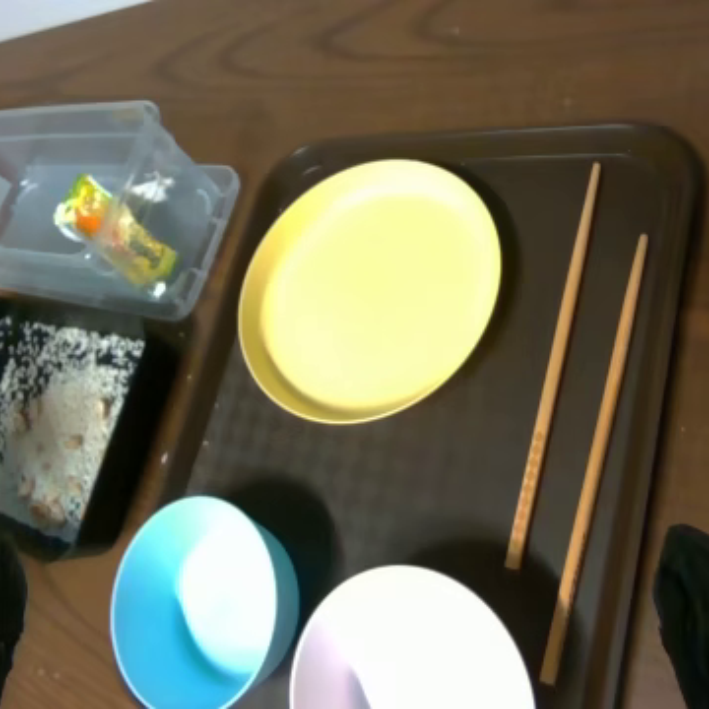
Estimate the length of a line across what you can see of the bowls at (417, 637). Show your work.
True size ≈ 10.4 cm
Edge pixels: (302, 637), (511, 637)
Apparent size = 511 − 302 = 209 px
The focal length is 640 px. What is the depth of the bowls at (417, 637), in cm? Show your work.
Depth = focal length × true size ÷ apparent size = 640 × 10.4 ÷ 209 = 31.8 cm
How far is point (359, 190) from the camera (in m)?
0.448
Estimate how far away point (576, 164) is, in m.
0.386
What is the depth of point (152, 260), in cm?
47.7
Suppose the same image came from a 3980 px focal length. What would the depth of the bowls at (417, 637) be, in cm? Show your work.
Depth = focal length × true size ÷ apparent size = 3980 × 10.4 ÷ 209 = 198.0 cm
